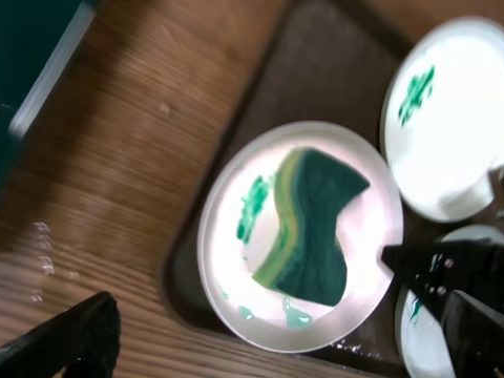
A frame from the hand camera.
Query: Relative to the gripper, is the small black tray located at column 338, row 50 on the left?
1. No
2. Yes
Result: 1.
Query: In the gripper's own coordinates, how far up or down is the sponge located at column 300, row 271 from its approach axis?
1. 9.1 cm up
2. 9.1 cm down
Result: 2.
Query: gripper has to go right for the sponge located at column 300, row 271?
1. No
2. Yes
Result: 2.
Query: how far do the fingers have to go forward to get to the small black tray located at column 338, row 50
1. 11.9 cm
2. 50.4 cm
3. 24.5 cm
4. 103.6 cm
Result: 3.
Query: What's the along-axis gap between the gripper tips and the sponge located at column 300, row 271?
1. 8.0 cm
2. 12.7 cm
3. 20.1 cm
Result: 2.
